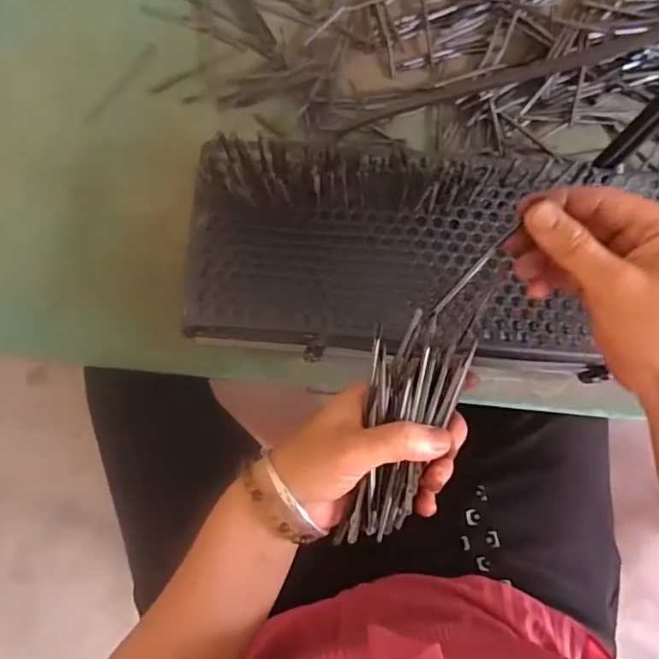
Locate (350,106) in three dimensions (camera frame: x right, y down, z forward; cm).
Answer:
(1.8, -19.9, 49.2)

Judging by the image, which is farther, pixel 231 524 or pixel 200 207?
pixel 200 207

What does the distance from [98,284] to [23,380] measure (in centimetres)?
69.7

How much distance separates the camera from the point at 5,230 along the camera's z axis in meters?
0.448

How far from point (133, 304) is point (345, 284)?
0.185 m

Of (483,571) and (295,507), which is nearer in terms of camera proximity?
(295,507)

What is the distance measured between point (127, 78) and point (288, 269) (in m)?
0.259

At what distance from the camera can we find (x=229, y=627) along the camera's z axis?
0.309 m

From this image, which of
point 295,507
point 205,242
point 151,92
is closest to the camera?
point 295,507

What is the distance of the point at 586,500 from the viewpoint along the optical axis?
18.93 inches

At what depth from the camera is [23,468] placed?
1017 millimetres

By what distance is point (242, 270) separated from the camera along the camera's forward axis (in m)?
0.387

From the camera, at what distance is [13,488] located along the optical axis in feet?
3.307

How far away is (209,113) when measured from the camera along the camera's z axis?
494 mm

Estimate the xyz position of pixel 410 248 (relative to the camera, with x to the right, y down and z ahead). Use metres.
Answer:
(0.057, -0.057, 0.389)

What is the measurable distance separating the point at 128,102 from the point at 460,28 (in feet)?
1.030

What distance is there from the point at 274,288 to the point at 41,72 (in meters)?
0.304

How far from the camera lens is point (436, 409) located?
31.5 cm

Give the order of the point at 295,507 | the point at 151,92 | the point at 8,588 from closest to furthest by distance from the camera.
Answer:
the point at 295,507 < the point at 151,92 < the point at 8,588

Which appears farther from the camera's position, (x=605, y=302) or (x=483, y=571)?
(x=483, y=571)

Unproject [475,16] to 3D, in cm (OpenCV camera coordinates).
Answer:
(13.8, -29.6, 52.1)

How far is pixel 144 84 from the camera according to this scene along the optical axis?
494mm

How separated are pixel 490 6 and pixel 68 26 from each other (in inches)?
15.20
